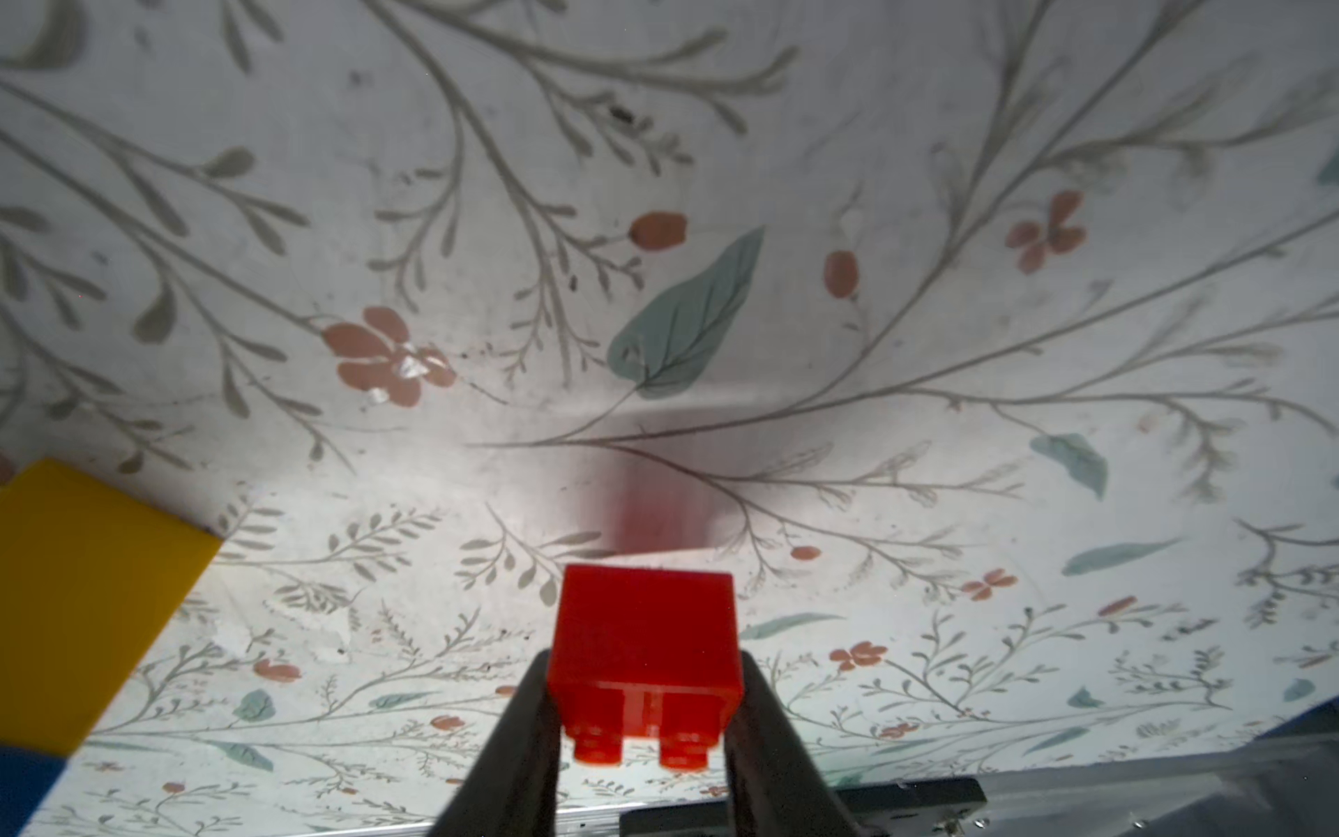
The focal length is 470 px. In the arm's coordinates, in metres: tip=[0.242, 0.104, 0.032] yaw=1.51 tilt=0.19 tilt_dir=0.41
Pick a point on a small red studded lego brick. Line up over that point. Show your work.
Small red studded lego brick: at (646, 642)
Spot straight below the gripper: (652, 678)
Gap right in the image ≈ -0.002 m
Gap up in the image ≈ 0.017 m
Image right, in the arm's axes = (cos(yaw), sin(yaw)) = (cos(1.51), sin(1.51)) = (0.061, 0.998)
Image up, in the arm's axes = (-sin(yaw), cos(yaw)) = (-0.998, 0.061)
Move = gap right × image right + gap up × image up = -0.002 × (0.061, 0.998) + 0.017 × (-0.998, 0.061) = (-0.017, -0.001) m
Goal = tip + move = (0.242, 0.104) + (-0.017, -0.001) = (0.225, 0.103) m
Distance to move = √((-0.017)² + (-0.001)²) = 0.017 m
Lined up before moving (within 0.02 m)? 0.017 < 0.02, so yes
